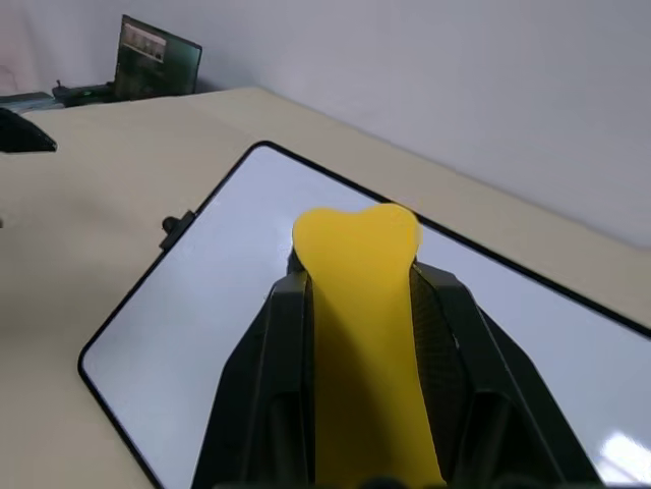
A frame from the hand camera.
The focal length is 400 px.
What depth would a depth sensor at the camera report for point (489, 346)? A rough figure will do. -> 66 mm
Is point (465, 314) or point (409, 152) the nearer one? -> point (465, 314)
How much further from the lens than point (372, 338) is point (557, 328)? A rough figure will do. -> 84 mm
